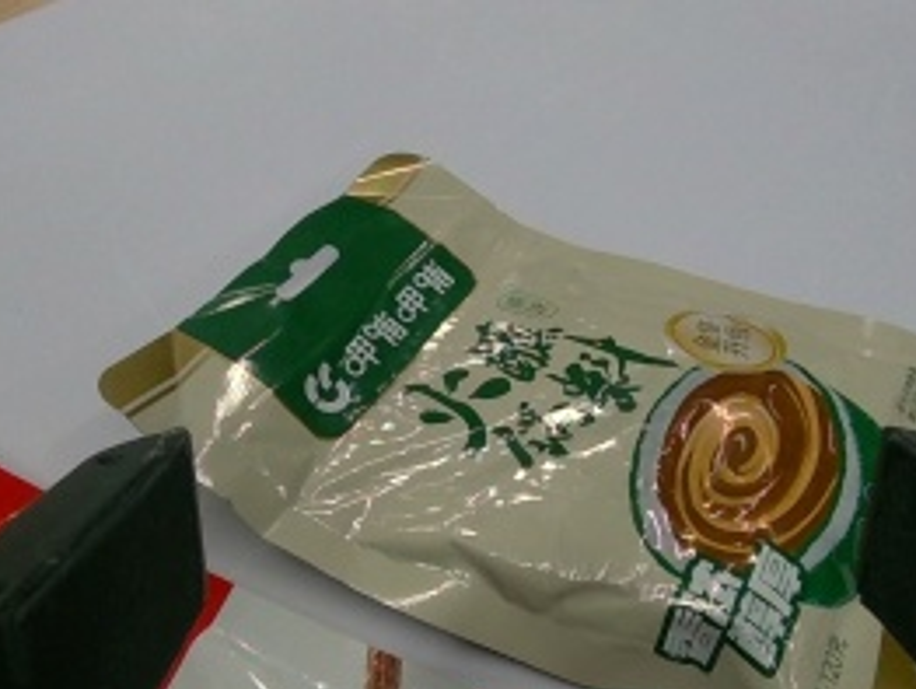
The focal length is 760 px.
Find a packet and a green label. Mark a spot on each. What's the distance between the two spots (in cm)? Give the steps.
Packet: pixel (536, 428), depth ≈ 17.7 cm
Green label: pixel (326, 316), depth ≈ 19.5 cm
Difference in the image plane ≈ 5.9 cm
Depth difference = 19.5 − 17.7 = 1.8 cm
Distance = √(difference in the image plane² + depth difference²) = √(5.9² + 1.8²) = 6.2 cm
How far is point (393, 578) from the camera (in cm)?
16.0
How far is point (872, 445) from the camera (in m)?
0.167
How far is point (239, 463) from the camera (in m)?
0.166
